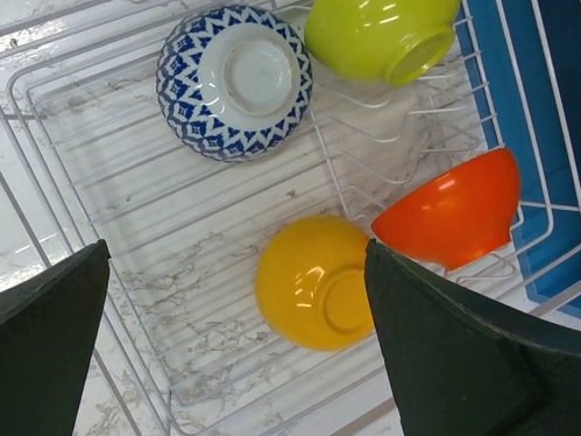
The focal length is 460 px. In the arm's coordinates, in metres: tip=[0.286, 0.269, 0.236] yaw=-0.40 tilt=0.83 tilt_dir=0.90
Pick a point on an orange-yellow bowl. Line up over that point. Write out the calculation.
Orange-yellow bowl: pixel (311, 296)
Going straight down, the gripper lands at: (159, 200)
Gap right in the picture: about 0.098 m
Gap up in the picture: about -0.066 m
Picture right, in the arm's axes = (cos(yaw), sin(yaw)) = (cos(-0.40), sin(-0.40)) = (0.921, -0.389)
Picture up, in the arm's axes = (-sin(yaw), cos(yaw)) = (0.389, 0.921)
Move = gap right * picture right + gap up * picture up = 0.098 * (0.921, -0.389) + (-0.066) * (0.389, 0.921) = (0.065, -0.099) m
Goal = tip + move = (0.286, 0.269) + (0.065, -0.099) = (0.351, 0.170) m
Length of the move = sqrt(0.065^2 + (-0.099)^2) = 0.118 m
Already lined up (within 0.02 m)? 0.118 >= 0.02, so no
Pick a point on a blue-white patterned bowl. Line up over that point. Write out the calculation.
Blue-white patterned bowl: pixel (234, 84)
Going straight down, the gripper lands at: (159, 200)
Gap right in the picture: about 0.040 m
Gap up in the picture: about 0.079 m
Picture right, in the arm's axes = (cos(yaw), sin(yaw)) = (cos(-0.40), sin(-0.40)) = (0.921, -0.389)
Picture up, in the arm's axes = (-sin(yaw), cos(yaw)) = (0.389, 0.921)
Move = gap right * picture right + gap up * picture up = 0.040 * (0.921, -0.389) + 0.079 * (0.389, 0.921) = (0.068, 0.057) m
Goal = tip + move = (0.286, 0.269) + (0.068, 0.057) = (0.354, 0.326) m
Length of the move = sqrt(0.068^2 + 0.057^2) = 0.089 m
Already lined up (within 0.02 m)? 0.089 >= 0.02, so no
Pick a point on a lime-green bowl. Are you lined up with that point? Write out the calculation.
Lime-green bowl: pixel (378, 23)
Going straight down, the gripper lands at: (159, 200)
Gap right in the picture: about 0.125 m
Gap up in the picture: about 0.115 m
Picture right, in the arm's axes = (cos(yaw), sin(yaw)) = (cos(-0.40), sin(-0.40)) = (0.921, -0.389)
Picture up, in the arm's axes = (-sin(yaw), cos(yaw)) = (0.389, 0.921)
Move = gap right * picture right + gap up * picture up = 0.125 * (0.921, -0.389) + 0.115 * (0.389, 0.921) = (0.160, 0.057) m
Goal = tip + move = (0.286, 0.269) + (0.160, 0.057) = (0.446, 0.326) m
Length of the move = sqrt(0.160^2 + 0.057^2) = 0.170 m
Lined up (within 0.02 m)? 0.170 >= 0.02, so no
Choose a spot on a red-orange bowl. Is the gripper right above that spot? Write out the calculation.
Red-orange bowl: pixel (454, 220)
Going straight down, the gripper lands at: (159, 200)
Gap right in the picture: about 0.180 m
Gap up in the picture: about -0.010 m
Picture right, in the arm's axes = (cos(yaw), sin(yaw)) = (cos(-0.40), sin(-0.40)) = (0.921, -0.389)
Picture up, in the arm's axes = (-sin(yaw), cos(yaw)) = (0.389, 0.921)
Move = gap right * picture right + gap up * picture up = 0.180 * (0.921, -0.389) + (-0.010) * (0.389, 0.921) = (0.162, -0.079) m
Goal = tip + move = (0.286, 0.269) + (0.162, -0.079) = (0.448, 0.190) m
Length of the move = sqrt(0.162^2 + (-0.079)^2) = 0.180 m
Lined up (within 0.02 m)? 0.180 >= 0.02, so no
